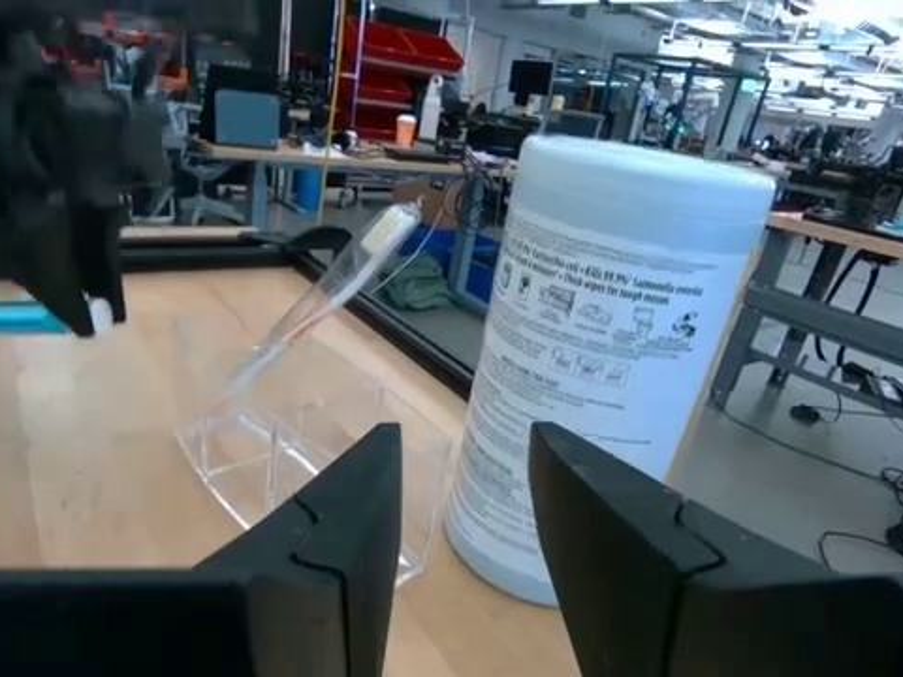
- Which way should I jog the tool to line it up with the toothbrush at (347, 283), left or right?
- left
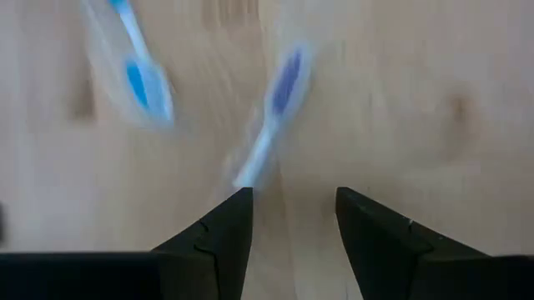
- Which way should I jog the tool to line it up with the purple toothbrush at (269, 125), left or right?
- left
